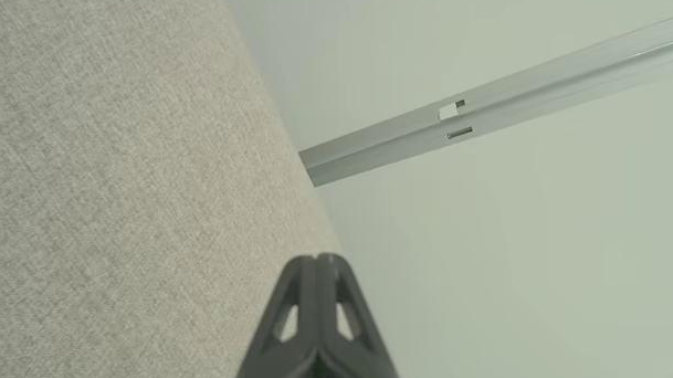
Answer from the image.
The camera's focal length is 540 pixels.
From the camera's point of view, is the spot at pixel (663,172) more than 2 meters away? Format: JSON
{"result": false}
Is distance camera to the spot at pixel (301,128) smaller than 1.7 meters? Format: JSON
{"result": true}
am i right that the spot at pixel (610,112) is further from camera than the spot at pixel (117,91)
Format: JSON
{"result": true}
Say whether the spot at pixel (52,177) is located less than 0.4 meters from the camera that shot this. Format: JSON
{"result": true}
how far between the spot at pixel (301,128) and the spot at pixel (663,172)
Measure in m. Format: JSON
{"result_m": 0.511}
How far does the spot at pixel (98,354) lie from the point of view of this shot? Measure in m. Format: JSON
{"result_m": 0.185}
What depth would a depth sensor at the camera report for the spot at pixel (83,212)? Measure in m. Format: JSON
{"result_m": 0.198}
